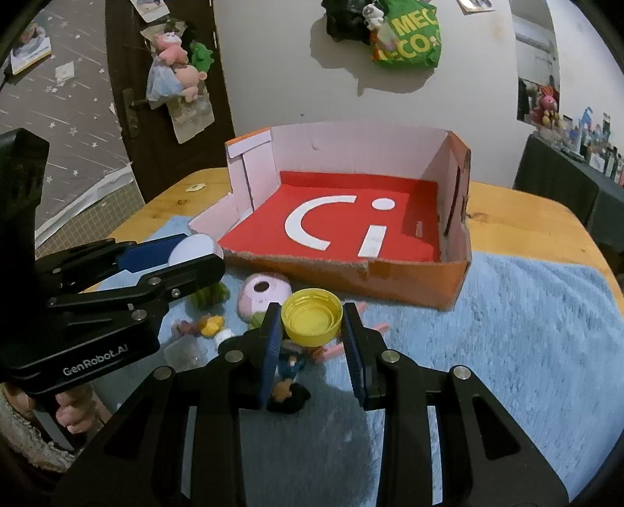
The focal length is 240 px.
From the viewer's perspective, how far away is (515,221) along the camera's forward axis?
27.1 centimetres

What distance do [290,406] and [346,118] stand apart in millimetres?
1368

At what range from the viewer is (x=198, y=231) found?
0.864 ft

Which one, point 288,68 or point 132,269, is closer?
point 132,269

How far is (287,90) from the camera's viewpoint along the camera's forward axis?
3.941ft

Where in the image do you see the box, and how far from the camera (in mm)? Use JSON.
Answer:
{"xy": [351, 152], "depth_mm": 336}

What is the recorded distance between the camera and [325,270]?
0.180 metres

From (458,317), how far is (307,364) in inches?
5.13

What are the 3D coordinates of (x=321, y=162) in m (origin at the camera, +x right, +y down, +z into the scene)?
(0.019, -0.137, 0.363)

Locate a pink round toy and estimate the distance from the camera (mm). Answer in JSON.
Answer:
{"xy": [265, 295], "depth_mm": 192}

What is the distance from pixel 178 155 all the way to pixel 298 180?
3.641ft

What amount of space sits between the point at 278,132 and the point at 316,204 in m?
0.138

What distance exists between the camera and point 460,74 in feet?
2.532

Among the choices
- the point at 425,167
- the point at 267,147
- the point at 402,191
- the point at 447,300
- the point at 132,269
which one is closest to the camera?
the point at 132,269

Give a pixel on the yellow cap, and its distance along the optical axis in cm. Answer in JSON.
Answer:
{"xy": [312, 322], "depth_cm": 11.7}

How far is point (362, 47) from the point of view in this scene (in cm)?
89.0

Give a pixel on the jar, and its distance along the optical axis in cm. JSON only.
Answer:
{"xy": [193, 250], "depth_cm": 14.8}

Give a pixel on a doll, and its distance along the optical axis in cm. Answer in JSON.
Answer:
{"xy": [293, 371], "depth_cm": 14.6}

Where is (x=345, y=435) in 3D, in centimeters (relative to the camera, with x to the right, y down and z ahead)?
(2.2, 11.7, 11.6)

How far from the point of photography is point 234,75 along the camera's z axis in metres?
1.223

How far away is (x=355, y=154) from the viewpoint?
0.336 m

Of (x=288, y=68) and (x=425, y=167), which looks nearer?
(x=425, y=167)
